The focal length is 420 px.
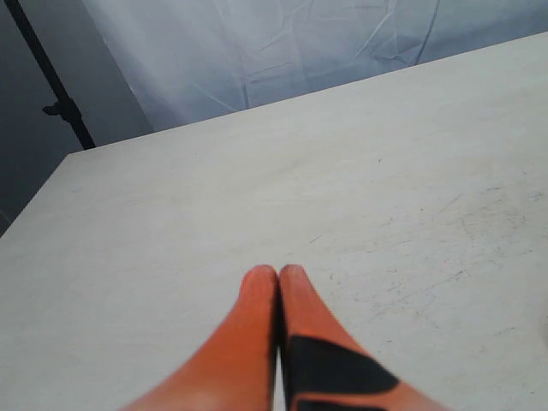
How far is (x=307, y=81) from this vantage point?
71.8 cm

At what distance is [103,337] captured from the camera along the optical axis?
1.186ft

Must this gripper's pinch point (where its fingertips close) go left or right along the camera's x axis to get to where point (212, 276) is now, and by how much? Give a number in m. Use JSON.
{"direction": "left", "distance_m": 0.056}

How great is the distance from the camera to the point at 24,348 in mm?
377

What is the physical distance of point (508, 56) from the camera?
0.580 meters

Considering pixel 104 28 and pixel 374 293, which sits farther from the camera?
pixel 104 28

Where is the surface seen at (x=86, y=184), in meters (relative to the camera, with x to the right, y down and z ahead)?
(-0.273, -0.003, 0.622)

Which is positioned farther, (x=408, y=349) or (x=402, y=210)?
(x=402, y=210)

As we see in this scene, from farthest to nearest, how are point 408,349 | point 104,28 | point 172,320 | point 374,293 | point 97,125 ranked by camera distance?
1. point 97,125
2. point 104,28
3. point 172,320
4. point 374,293
5. point 408,349

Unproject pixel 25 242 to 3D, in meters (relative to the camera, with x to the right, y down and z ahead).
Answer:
(-0.307, 0.070, 0.529)

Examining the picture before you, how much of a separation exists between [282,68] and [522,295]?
0.521 m

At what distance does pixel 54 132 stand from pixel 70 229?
452mm

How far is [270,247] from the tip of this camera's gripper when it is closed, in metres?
0.277

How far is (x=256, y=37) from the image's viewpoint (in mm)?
676

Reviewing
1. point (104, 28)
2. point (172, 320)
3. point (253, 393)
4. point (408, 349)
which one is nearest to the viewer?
point (253, 393)

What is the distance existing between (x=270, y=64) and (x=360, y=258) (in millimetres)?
443

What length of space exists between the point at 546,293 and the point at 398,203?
0.140m

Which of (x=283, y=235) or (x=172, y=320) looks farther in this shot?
(x=283, y=235)

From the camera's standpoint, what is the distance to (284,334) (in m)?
0.096

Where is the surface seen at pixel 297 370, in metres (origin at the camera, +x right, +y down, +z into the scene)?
(0.004, 0.030, 0.069)

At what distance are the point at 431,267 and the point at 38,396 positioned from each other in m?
0.320

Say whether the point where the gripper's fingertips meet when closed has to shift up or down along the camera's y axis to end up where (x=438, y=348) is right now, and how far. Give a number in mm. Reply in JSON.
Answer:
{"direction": "down", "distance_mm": 73}

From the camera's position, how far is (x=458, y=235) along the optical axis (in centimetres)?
34.6

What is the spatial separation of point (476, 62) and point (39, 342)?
61.9cm

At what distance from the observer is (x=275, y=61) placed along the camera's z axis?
698mm

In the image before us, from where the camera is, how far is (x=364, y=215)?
1.297 feet

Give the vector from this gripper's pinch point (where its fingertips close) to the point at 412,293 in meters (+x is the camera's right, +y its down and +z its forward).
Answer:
(0.101, 0.047, 0.193)
